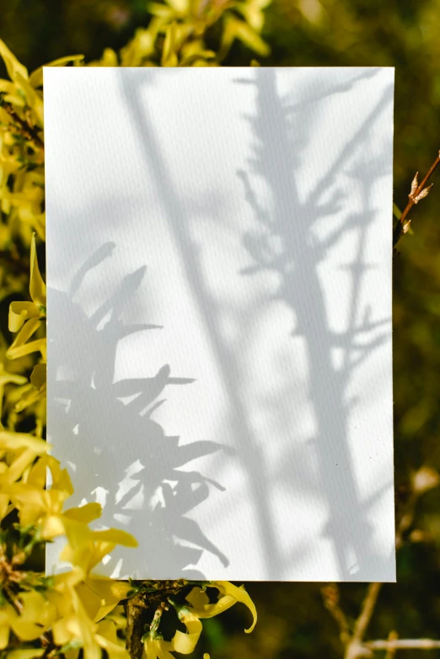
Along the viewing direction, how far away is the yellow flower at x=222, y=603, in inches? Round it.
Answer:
Estimated at 11 inches.
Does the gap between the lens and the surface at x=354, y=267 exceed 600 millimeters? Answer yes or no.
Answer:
No.
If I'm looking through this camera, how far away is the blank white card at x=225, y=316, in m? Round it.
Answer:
Close to 0.30 meters.
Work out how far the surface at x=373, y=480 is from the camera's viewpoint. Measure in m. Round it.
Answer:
Looks like 0.30 meters.
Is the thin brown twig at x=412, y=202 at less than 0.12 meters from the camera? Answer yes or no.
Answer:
No.
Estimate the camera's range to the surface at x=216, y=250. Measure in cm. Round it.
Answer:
Close to 30 centimeters.
